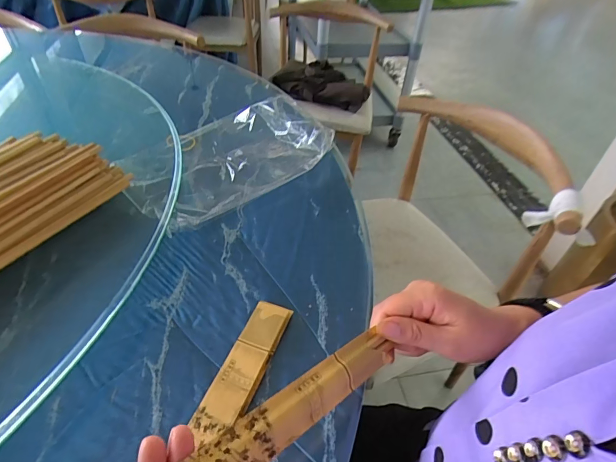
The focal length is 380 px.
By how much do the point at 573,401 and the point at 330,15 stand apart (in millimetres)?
1735

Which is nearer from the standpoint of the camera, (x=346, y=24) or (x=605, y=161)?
(x=605, y=161)

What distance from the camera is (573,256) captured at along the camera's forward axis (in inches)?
48.35

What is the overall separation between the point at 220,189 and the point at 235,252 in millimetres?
115

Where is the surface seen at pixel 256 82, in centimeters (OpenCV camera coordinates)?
(-10.5, -30.3, 76.8)

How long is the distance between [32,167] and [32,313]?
17.1 cm

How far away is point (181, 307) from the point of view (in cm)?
36.6

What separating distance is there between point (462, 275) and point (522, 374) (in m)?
0.637

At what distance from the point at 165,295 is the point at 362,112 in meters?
1.148

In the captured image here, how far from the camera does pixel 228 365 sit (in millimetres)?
314

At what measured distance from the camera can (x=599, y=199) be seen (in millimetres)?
1106

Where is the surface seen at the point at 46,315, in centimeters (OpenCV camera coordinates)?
(-24.0, 7.8, 34.5)

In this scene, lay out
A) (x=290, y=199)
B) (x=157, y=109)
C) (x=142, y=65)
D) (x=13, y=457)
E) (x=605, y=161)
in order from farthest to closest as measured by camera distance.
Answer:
(x=605, y=161)
(x=142, y=65)
(x=157, y=109)
(x=290, y=199)
(x=13, y=457)

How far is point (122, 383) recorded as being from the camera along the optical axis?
310mm

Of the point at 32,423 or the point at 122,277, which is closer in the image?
the point at 32,423

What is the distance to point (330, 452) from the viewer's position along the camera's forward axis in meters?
0.280

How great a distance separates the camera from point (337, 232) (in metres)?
0.455

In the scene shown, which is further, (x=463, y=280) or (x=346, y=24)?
(x=346, y=24)

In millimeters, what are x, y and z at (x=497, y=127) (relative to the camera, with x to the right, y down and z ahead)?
(401, -219, 795)

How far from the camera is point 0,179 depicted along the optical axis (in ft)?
1.317

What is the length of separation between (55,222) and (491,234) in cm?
157.7

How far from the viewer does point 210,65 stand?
2.677 feet

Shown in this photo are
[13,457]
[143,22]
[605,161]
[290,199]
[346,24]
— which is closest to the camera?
[13,457]
